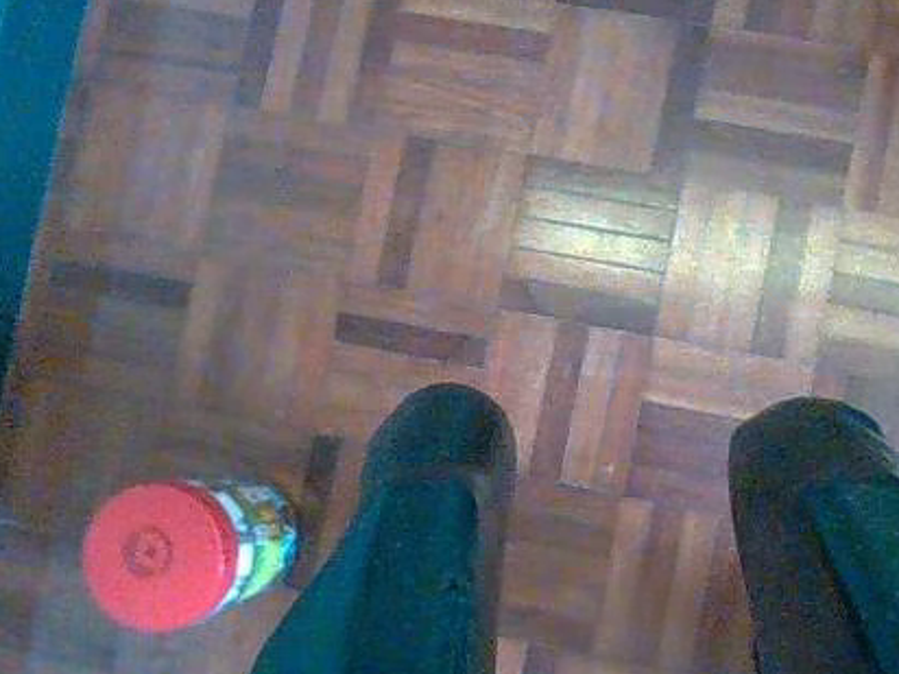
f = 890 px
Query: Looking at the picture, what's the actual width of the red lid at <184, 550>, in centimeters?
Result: approximately 9.3cm
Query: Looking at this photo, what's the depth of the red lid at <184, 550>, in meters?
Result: approximately 0.573m
